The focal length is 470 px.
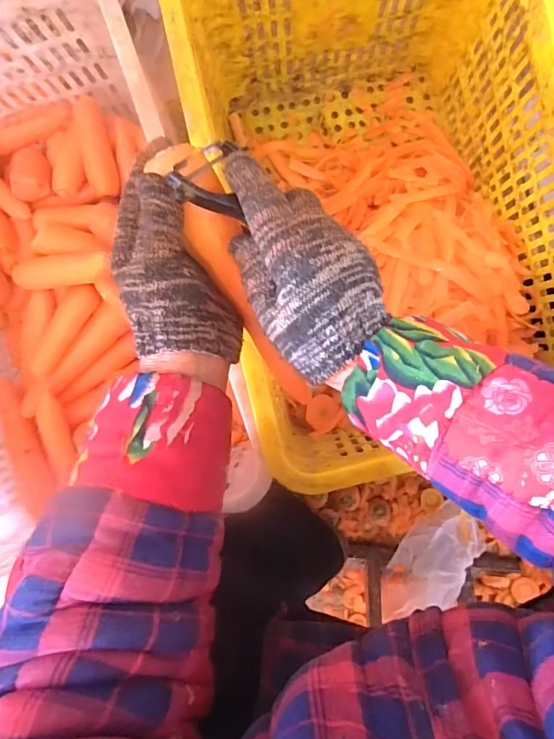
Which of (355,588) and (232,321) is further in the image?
(355,588)

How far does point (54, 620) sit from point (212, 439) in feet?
0.369

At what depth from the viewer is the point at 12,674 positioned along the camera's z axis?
239 mm

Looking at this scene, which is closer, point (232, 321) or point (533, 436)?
point (533, 436)

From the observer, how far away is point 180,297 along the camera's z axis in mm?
269

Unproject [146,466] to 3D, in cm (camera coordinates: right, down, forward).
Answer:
(-6.9, 5.2, 26.5)

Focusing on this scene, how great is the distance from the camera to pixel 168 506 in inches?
10.38

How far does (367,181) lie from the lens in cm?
63.0

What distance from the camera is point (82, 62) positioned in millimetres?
539

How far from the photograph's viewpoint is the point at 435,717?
0.198 m

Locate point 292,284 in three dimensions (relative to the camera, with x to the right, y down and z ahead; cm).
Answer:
(1.0, -4.7, 25.5)

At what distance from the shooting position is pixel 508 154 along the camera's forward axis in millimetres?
523

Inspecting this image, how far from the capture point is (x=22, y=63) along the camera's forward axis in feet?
1.744

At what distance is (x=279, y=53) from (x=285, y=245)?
0.487 m

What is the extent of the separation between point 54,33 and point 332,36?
1.054 feet

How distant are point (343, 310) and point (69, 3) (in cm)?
44.8

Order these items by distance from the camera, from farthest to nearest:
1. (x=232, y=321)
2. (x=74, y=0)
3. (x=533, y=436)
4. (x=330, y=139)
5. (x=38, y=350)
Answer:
(x=330, y=139) > (x=38, y=350) > (x=74, y=0) > (x=232, y=321) > (x=533, y=436)

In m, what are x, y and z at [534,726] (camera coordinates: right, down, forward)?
(0.100, 0.139, 0.178)

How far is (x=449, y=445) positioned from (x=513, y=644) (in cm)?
9.6

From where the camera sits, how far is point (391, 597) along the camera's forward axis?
691mm

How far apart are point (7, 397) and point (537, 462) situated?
2.047 feet

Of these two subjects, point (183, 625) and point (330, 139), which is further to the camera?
point (330, 139)

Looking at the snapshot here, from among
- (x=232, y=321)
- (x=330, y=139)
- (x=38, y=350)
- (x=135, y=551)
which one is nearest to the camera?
(x=135, y=551)
